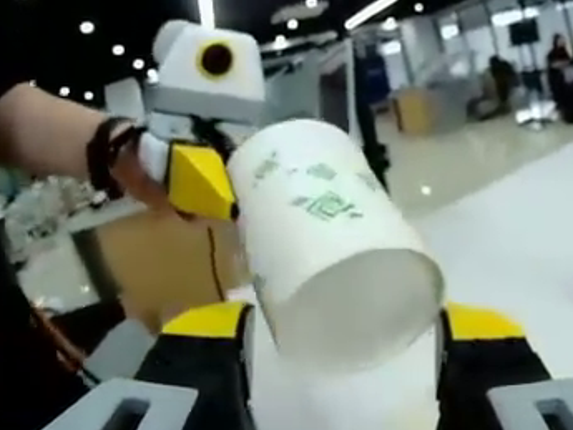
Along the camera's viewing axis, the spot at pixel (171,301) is 80.1 in out.
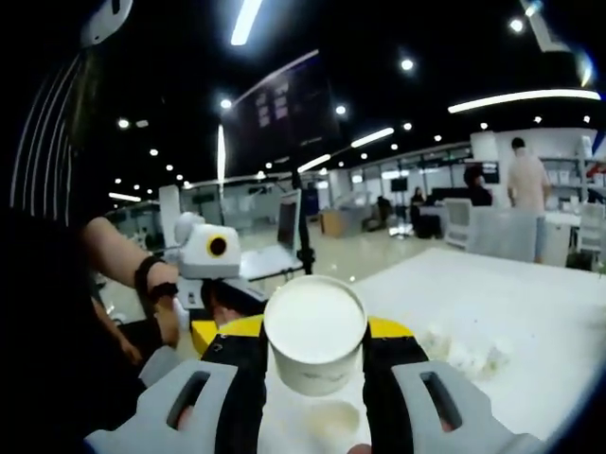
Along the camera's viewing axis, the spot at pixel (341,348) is 3.2 in out.
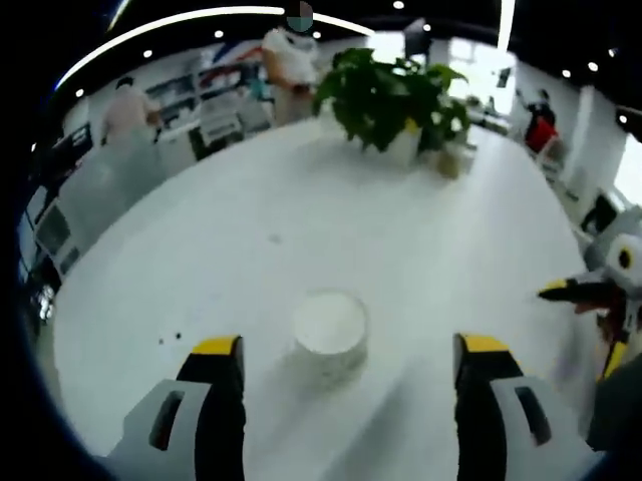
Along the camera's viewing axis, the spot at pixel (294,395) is 6.3 in out.
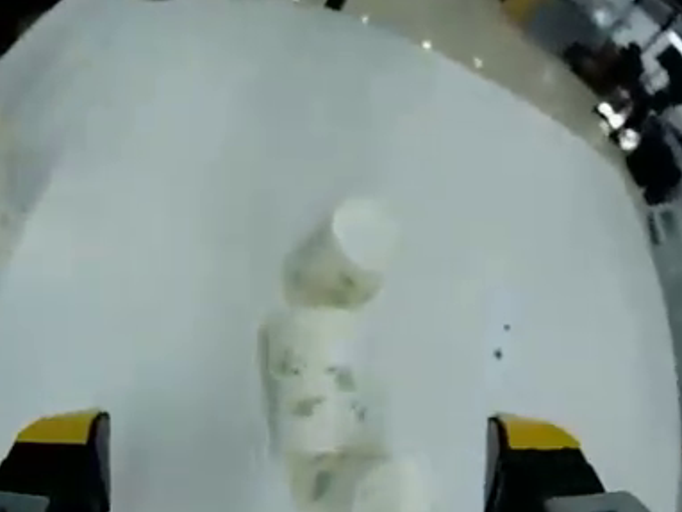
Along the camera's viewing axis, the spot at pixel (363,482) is 6.1 in out.
